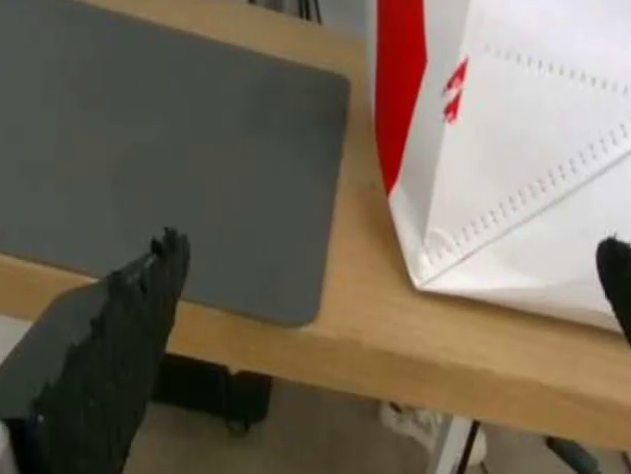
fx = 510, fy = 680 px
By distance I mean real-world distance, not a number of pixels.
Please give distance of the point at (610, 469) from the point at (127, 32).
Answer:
1475 millimeters.
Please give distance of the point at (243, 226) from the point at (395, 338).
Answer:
102 millimeters.
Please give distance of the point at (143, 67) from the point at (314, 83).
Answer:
161 millimeters.
